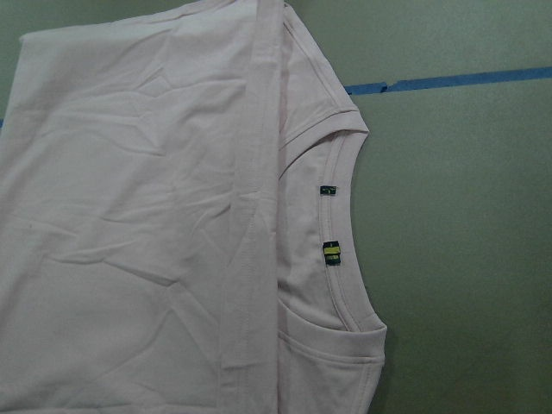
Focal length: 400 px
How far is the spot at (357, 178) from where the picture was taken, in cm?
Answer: 31.4 centimetres
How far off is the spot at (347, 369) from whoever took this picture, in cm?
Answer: 27.0 centimetres
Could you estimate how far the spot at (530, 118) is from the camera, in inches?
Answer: 11.8 inches
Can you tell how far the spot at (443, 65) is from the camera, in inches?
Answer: 12.9 inches
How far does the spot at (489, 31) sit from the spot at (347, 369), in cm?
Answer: 29.2 centimetres
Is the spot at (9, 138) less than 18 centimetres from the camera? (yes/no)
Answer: no
